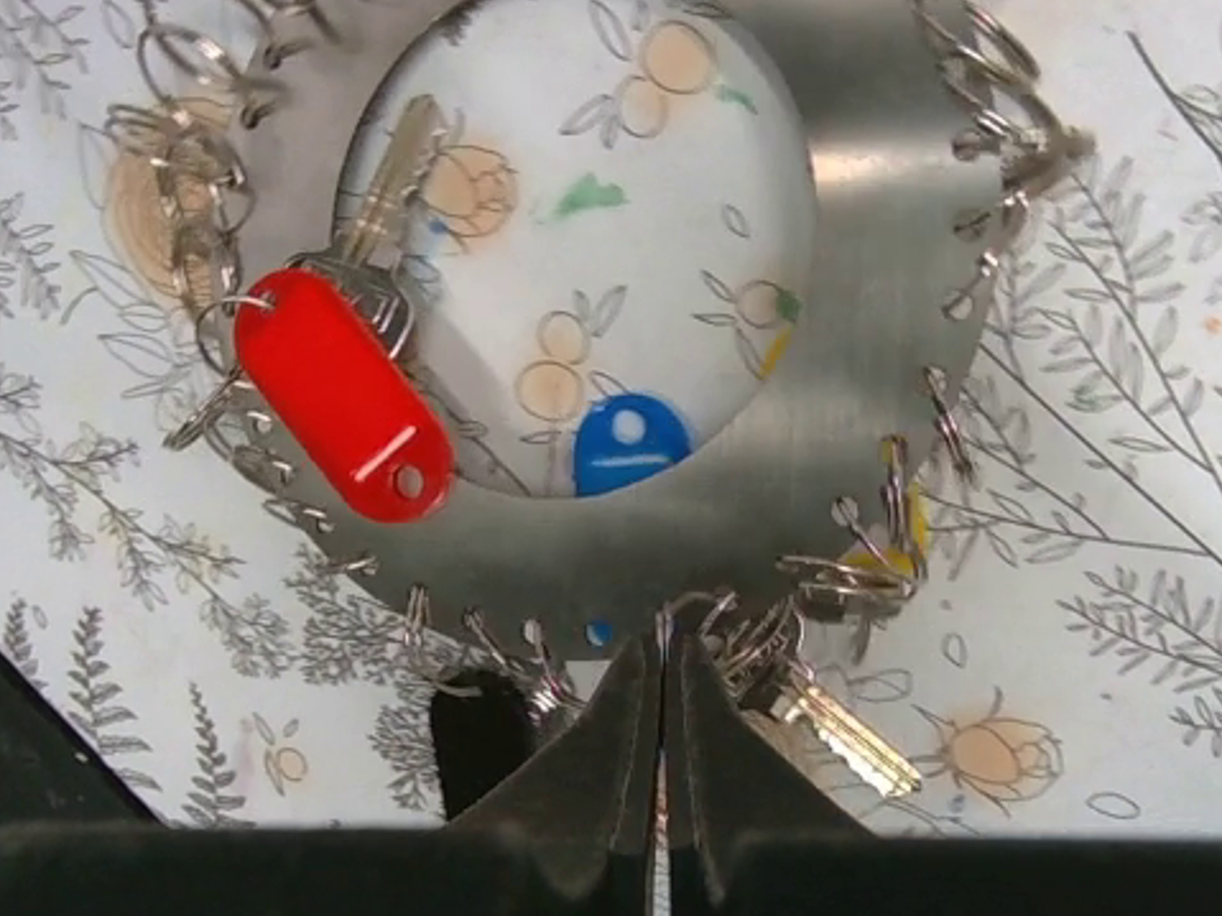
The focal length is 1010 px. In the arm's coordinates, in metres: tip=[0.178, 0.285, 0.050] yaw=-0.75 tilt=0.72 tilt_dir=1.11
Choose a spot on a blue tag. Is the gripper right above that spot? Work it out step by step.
Blue tag: at (631, 435)
Going straight down, the gripper lands at: (711, 608)
Gap right in the image ≈ -0.014 m
Gap up in the image ≈ 0.030 m
Image right, in the arm's axes = (cos(yaw), sin(yaw)) = (cos(-0.75), sin(-0.75)) = (0.732, -0.682)
Image up, in the arm's axes = (-sin(yaw), cos(yaw)) = (0.682, 0.732)
Move = gap right × image right + gap up × image up = -0.014 × (0.732, -0.682) + 0.030 × (0.682, 0.732) = (0.010, 0.032) m
New position = tip + move = (0.178, 0.285) + (0.010, 0.032) = (0.188, 0.317) m
Distance to move = √(0.010² + 0.032²) = 0.034 m
Lined up (within 0.02 m)? 0.034 ≥ 0.02, so no
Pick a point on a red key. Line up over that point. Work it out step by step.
Red key: at (307, 350)
Going straight down, the gripper lands at: (711, 608)
Gap right in the image ≈ -0.069 m
Gap up in the image ≈ 0.045 m
Image right, in the arm's axes = (cos(yaw), sin(yaw)) = (cos(-0.75), sin(-0.75)) = (0.732, -0.682)
Image up, in the arm's axes = (-sin(yaw), cos(yaw)) = (0.682, 0.732)
Move = gap right × image right + gap up × image up = -0.069 × (0.732, -0.682) + 0.045 × (0.682, 0.732) = (-0.020, 0.080) m
New position = tip + move = (0.178, 0.285) + (-0.020, 0.080) = (0.158, 0.365) m
Distance to move = √((-0.020)² + 0.080²) = 0.082 m
Lined up before the move (within 0.02 m)? 0.082 ≥ 0.02, so no
